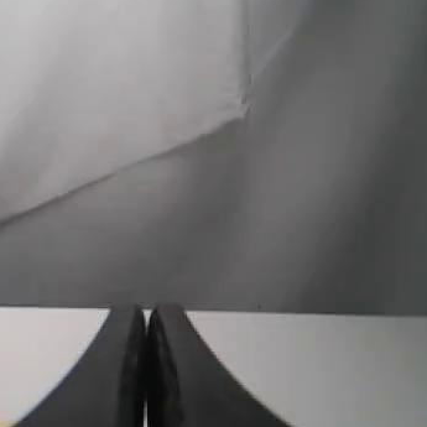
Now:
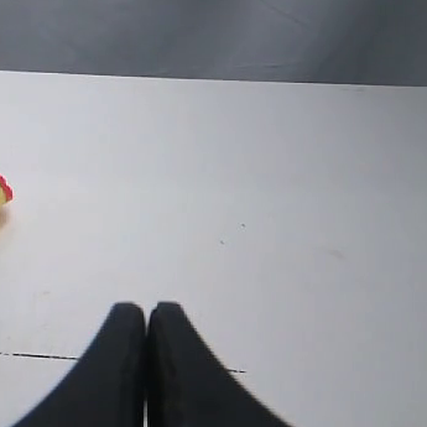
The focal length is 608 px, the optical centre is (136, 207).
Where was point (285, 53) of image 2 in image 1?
[282, 269]
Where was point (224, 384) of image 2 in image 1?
on the gripper
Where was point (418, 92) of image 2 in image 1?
[398, 322]
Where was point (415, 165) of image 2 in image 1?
[397, 403]
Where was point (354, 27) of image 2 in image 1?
[341, 247]
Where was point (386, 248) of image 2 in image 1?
out of view
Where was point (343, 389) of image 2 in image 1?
out of view
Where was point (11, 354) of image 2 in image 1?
out of view
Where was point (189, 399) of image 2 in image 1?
on the gripper
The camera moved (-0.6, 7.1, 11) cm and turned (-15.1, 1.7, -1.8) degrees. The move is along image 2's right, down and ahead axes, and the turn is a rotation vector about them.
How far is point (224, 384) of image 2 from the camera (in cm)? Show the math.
Match in image 1: it moves with the camera, so can't triangulate
Depth ≈ 8.5 cm
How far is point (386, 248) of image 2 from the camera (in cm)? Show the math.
Match in image 1: out of view, so can't triangulate
Depth ≈ 43.0 cm
